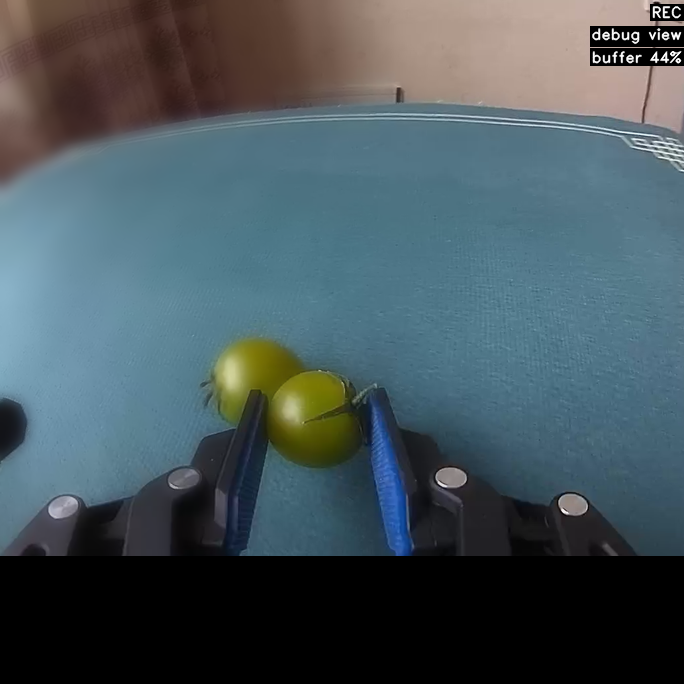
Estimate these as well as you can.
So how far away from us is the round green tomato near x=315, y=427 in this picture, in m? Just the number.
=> 0.106
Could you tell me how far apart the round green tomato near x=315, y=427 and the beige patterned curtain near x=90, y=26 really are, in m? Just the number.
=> 0.746
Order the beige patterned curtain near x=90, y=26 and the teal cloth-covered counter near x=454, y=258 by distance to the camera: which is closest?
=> teal cloth-covered counter
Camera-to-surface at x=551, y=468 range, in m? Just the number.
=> 0.124
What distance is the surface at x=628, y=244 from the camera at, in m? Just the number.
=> 0.205
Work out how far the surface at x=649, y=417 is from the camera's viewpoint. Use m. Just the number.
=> 0.129
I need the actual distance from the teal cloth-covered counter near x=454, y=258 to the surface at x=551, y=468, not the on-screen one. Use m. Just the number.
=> 0.118
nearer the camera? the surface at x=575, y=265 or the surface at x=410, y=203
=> surface at x=575, y=265
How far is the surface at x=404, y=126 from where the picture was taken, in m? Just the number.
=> 0.339
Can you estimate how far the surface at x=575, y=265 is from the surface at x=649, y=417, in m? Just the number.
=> 0.095
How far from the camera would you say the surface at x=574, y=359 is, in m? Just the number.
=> 0.157
